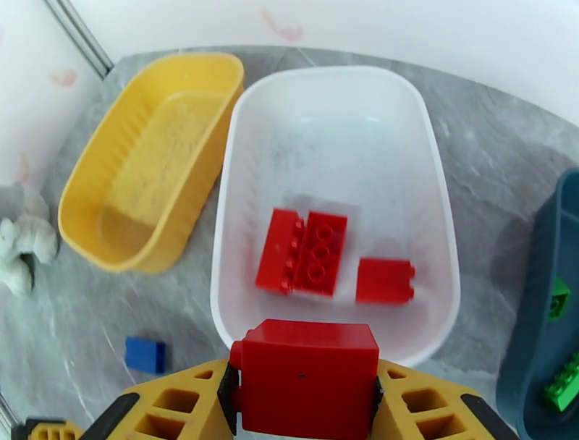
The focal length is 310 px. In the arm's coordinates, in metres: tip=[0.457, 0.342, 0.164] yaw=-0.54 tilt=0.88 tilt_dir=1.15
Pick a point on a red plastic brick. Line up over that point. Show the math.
Red plastic brick: at (308, 373)
Spot straight below the gripper: (303, 373)
Offset right in the image ≈ 0.003 m
Offset up in the image ≈ 0.002 m
Image right, in the arm's axes = (cos(yaw), sin(yaw)) = (cos(-0.54), sin(-0.54)) = (0.858, -0.514)
Image up, in the arm's axes = (-sin(yaw), cos(yaw)) = (0.514, 0.858)
Move = offset right × image right + offset up × image up = 0.003 × (0.858, -0.514) + 0.002 × (0.514, 0.858) = (0.004, 0.000) m
Goal = tip + move = (0.457, 0.342) + (0.004, 0.000) = (0.461, 0.342) m
Distance to move = √(0.004² + 0.000²) = 0.004 m
Lined up to begin with (within 0.02 m)? 0.004 < 0.02, so yes
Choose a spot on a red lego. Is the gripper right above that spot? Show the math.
Red lego: at (300, 255)
Spot straight below the gripper: (303, 373)
Offset right in the image ≈ -0.018 m
Offset up in the image ≈ 0.077 m
Image right, in the arm's axes = (cos(yaw), sin(yaw)) = (cos(-0.54), sin(-0.54)) = (0.858, -0.514)
Image up, in the arm's axes = (-sin(yaw), cos(yaw)) = (0.514, 0.858)
Move = offset right × image right + offset up × image up = -0.018 × (0.858, -0.514) + 0.077 × (0.514, 0.858) = (0.024, 0.075) m
Goal = tip + move = (0.457, 0.342) + (0.024, 0.075) = (0.481, 0.417) m
Distance to move = √(0.024² + 0.075²) = 0.079 m
Lined up (within 0.02 m)? 0.079 ≥ 0.02, so no
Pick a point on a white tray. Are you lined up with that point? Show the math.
White tray: at (328, 140)
Spot straight below the gripper: (303, 373)
Offset right in the image ≈ 0.009 m
Offset up in the image ≈ 0.198 m
Image right, in the arm's axes = (cos(yaw), sin(yaw)) = (cos(-0.54), sin(-0.54)) = (0.858, -0.514)
Image up, in the arm's axes = (-sin(yaw), cos(yaw)) = (0.514, 0.858)
Move = offset right × image right + offset up × image up = 0.009 × (0.858, -0.514) + 0.198 × (0.514, 0.858) = (0.109, 0.165) m
Goal = tip + move = (0.457, 0.342) + (0.109, 0.165) = (0.566, 0.507) m
Distance to move = √(0.109² + 0.165²) = 0.198 m
Lined up (within 0.02 m)? 0.198 ≥ 0.02, so no
